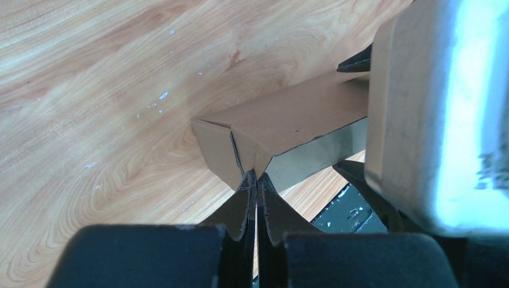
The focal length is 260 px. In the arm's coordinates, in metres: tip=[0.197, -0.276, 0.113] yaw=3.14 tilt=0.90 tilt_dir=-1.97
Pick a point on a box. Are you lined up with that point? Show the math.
Box: pixel (282, 120)
Where the gripper would land if lowered straight down: (230, 165)
Error right in the image ≈ 0.022 m
Error up in the image ≈ 0.032 m
Image right, in the arm's axes = (cos(yaw), sin(yaw)) = (cos(3.14), sin(3.14)) = (-1.000, 0.002)
Image up, in the arm's axes = (-sin(yaw), cos(yaw)) = (-0.002, -1.000)
Move = error right · image right + error up · image up = 0.022 · (-1.000, 0.002) + 0.032 · (-0.002, -1.000) = (-0.022, -0.032) m
Target = tip + move = (0.197, -0.276) + (-0.022, -0.032) = (0.175, -0.308) m
Distance to move = √((-0.022)² + (-0.032)²) = 0.039 m
Lined up (within 0.02 m)? 0.039 ≥ 0.02, so no
